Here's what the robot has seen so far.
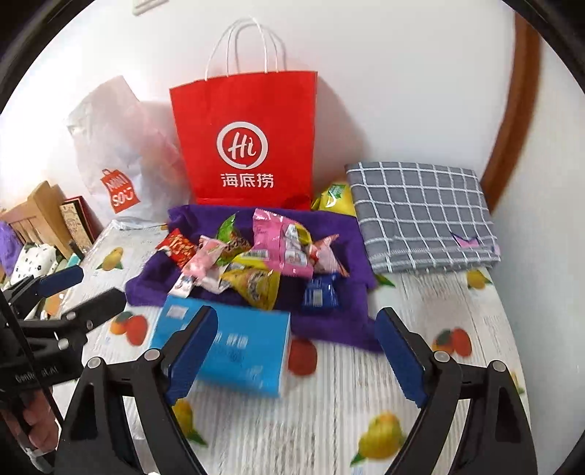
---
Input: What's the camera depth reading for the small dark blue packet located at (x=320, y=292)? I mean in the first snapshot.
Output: Around 300mm.
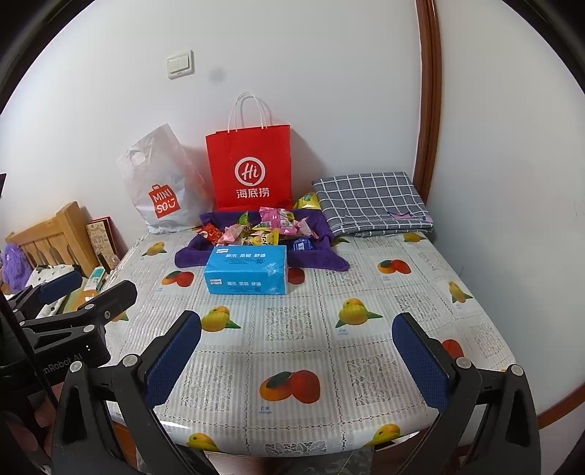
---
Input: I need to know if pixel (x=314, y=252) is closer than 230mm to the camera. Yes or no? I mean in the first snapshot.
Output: no
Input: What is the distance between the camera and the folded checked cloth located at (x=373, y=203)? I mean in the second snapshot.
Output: It's roughly 653mm from the lens.
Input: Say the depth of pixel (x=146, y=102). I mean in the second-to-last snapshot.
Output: Approximately 328mm.
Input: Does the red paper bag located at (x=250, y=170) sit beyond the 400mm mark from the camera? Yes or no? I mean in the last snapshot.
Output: yes
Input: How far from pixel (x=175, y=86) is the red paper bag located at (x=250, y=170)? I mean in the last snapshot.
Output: Approximately 398mm.
